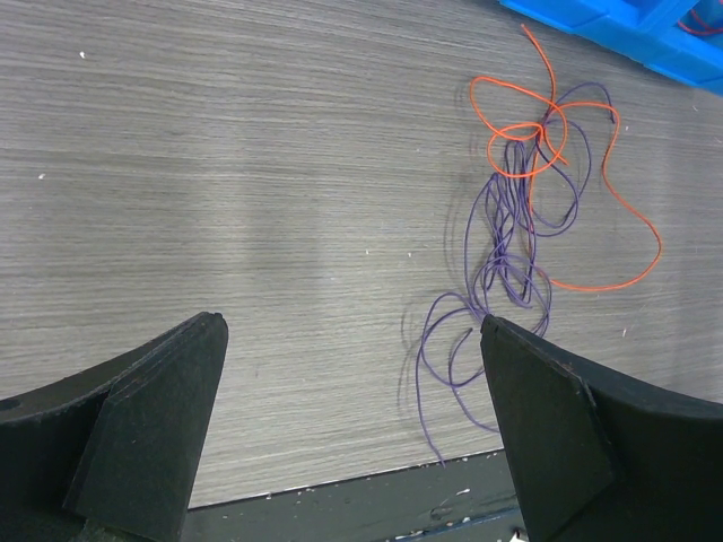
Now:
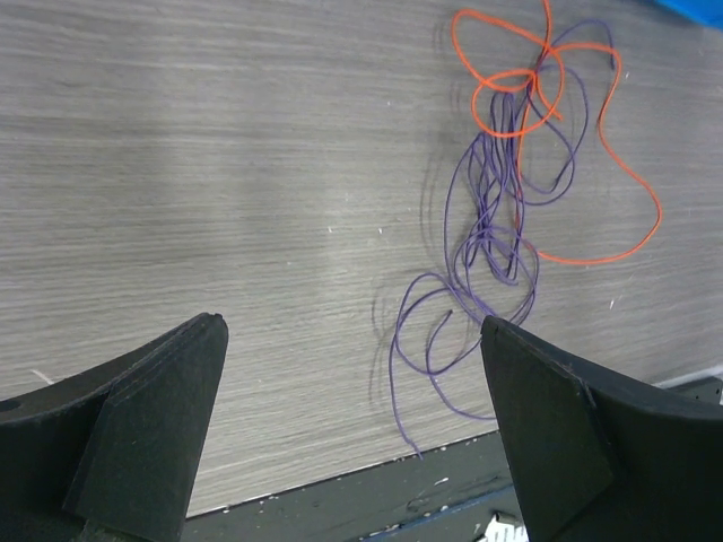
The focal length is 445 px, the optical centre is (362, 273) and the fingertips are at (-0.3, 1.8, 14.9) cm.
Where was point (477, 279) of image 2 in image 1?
[495, 301]
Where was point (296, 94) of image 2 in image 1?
[343, 141]
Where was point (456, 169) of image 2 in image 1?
[474, 205]
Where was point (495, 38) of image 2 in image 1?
[507, 98]
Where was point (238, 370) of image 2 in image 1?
[286, 369]
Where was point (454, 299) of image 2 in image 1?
[474, 318]
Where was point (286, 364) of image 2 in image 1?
[326, 366]
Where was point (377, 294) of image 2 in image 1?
[406, 309]
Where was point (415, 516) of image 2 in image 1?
[438, 524]
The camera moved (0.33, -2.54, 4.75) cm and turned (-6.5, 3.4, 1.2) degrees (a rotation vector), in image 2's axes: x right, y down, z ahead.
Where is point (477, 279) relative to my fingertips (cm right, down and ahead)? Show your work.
In image 1: (495, 301)
Lens distortion: small
With the camera's turn undone = (495, 301) rotated by (6.5, -3.4, -1.2) degrees = (467, 248)
Disparity in y = 248 - 279 = -31 px
Pixels from centre = 248 - 273 = -25 px
Depth = (focal length * move down - pixels from centre * move ahead) / disparity = (445 * (-2.54) - (-25) * 4.75) / (-31) = (-1130.3 - (-118.75)) / (-31) = -1011.55 / (-31) = 32.6 cm
Right of the camera = (x - centre x) * depth / focal length = (477 - 362) * 32.6 / 445 = 8.4 cm
Down from the camera = (y - centre y) * depth / focal length = (279 - 273) * 32.6 / 445 = 0.4 cm
Offset = (right, down, depth) - fingertips = (8.4, 0.4, 32.6) - (-0.3, 1.8, 14.9) = (8.7, -1.4, 17.7) cm
Would closing now pinch that exact spot? no
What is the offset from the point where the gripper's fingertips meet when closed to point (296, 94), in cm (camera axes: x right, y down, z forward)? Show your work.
In image 1: (343, 141)
Lens distortion: small
With the camera's turn undone = (343, 141) rotated by (6.5, -3.4, -1.2) degrees = (312, 84)
Disparity in x = 312 - 296 = 16 px
Pixels from centre = 312 - 362 = -50 px
Depth = (focal length * move right - pixels from centre * move ahead) / disparity = (445 * 0.33 - (-50) * 4.75) / 16 = (146.85 - (-237.5)) / 16 = 384.35 / 16 = 24.0 cm
Right of the camera = (x - centre x) * depth / focal length = (296 - 362) * 24.0 / 445 = -3.6 cm
Down from the camera = (y - centre y) * depth / focal length = (94 - 273) * 24.0 / 445 = -9.7 cm
Offset = (right, down, depth) - fingertips = (-3.6, -9.7, 24.0) - (-0.3, 1.8, 14.9) = (-3.3, -11.5, 9.1) cm
Would closing now pinch that exact spot? no
